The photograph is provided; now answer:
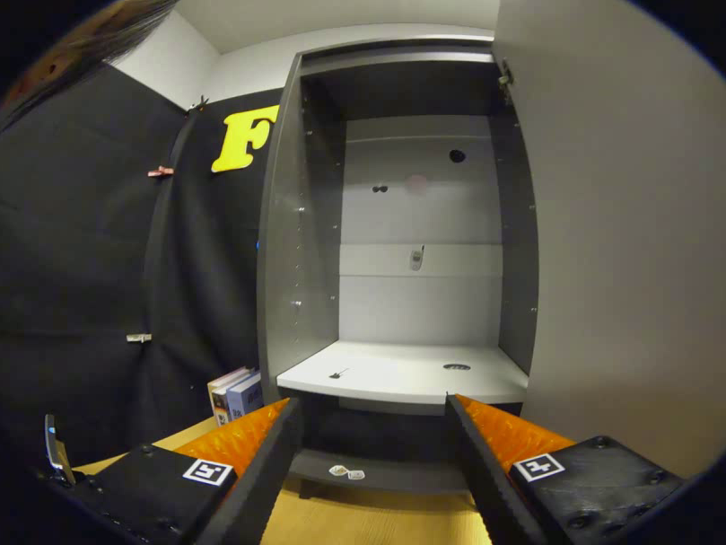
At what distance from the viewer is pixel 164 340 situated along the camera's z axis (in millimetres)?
858

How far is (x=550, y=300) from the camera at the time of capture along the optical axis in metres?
0.268

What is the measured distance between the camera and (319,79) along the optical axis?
0.408 m

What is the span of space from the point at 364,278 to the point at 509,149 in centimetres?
42.7

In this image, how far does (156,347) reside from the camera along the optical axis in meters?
0.840

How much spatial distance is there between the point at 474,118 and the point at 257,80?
992 millimetres

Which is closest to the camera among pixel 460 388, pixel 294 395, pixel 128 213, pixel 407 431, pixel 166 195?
pixel 460 388

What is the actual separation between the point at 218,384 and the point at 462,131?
2.775 feet

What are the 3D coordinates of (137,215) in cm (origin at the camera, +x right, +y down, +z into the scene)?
(-81.9, -23.1, 79.2)

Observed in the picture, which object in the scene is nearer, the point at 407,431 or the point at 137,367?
the point at 407,431

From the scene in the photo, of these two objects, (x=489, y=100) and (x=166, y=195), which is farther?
(x=166, y=195)

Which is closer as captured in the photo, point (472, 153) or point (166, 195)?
point (472, 153)

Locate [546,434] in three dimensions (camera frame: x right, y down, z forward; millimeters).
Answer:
(75, 76, 83)

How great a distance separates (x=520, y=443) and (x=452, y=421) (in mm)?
45

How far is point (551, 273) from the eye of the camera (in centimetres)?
26.8

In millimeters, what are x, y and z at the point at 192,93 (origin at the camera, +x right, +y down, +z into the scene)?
(-839, -981, 956)

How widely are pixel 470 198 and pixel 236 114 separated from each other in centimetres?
96.9

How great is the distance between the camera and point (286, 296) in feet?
1.324

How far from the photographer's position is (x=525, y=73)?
251mm

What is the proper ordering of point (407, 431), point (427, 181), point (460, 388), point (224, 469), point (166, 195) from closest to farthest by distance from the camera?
point (224, 469)
point (460, 388)
point (407, 431)
point (427, 181)
point (166, 195)

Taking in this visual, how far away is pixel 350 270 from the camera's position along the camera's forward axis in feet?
2.077

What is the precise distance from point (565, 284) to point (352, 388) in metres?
0.296

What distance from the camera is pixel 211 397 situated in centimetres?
48.0
